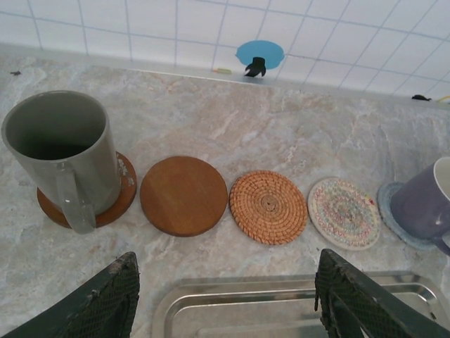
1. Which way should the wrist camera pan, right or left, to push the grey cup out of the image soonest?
Right.
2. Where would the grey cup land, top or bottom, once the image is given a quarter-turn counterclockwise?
Bottom.
